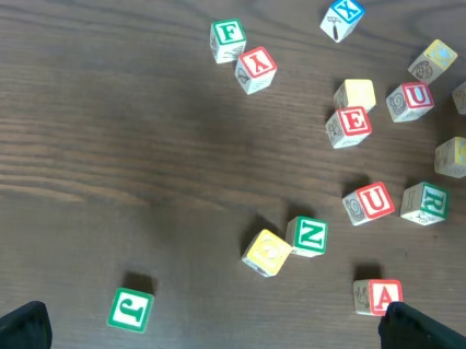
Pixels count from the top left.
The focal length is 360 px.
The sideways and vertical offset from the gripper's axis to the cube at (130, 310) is 2.6 inches to the left and 5.3 inches down.
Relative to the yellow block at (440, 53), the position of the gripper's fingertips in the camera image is lower.
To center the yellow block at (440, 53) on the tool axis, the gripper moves 9.8 inches to the right and 1.8 inches up.
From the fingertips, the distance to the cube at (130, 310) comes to 8.2 inches.
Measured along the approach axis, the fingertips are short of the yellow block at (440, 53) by 13.6 inches.
